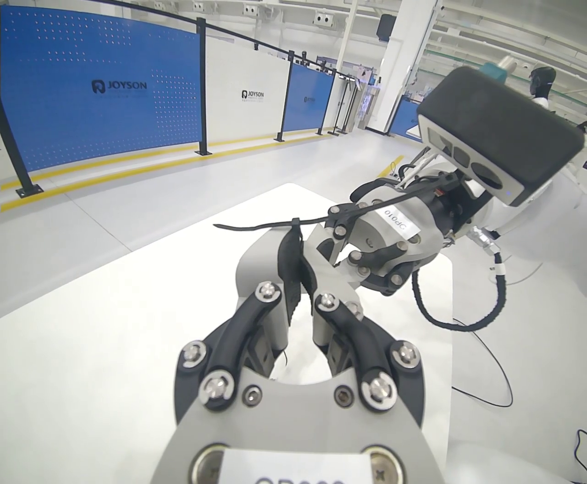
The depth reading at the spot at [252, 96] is 2.5 m.
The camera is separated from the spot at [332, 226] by 0.2 m.
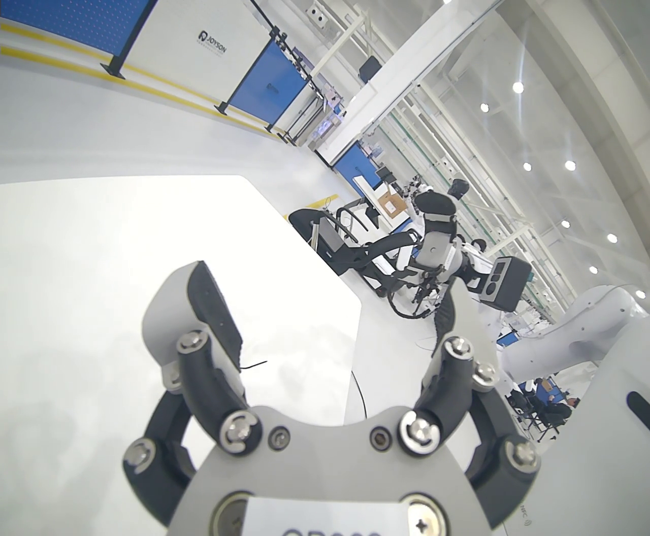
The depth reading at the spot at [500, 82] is 4.7 m.
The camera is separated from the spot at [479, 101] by 5.0 m.
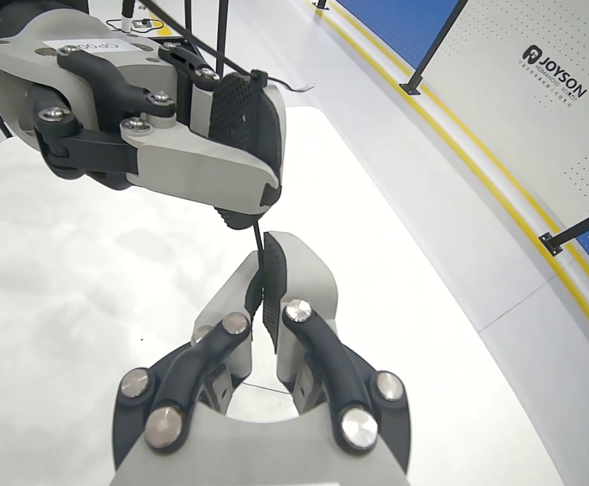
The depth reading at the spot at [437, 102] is 1.8 m.
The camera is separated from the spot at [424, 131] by 1.8 m.
